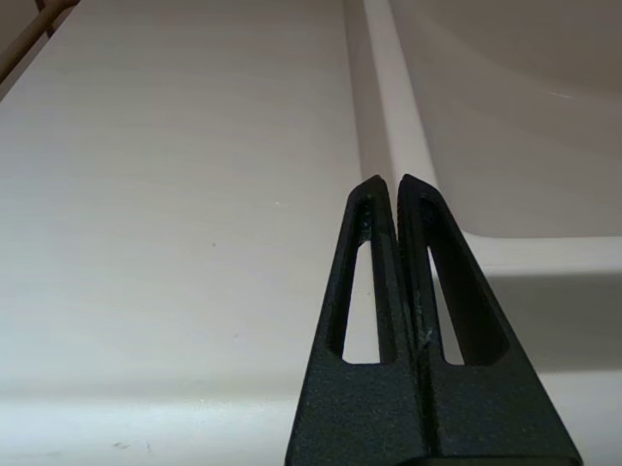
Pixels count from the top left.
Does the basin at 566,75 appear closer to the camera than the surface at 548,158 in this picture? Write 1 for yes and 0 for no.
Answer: 0
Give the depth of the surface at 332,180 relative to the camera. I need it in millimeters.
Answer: 299 millimeters.
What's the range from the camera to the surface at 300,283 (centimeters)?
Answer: 24.7 centimeters.
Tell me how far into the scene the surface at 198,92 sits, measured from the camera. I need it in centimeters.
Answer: 36.5 centimeters.
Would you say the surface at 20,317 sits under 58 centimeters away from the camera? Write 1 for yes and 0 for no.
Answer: 1
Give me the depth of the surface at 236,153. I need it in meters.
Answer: 0.317 meters.
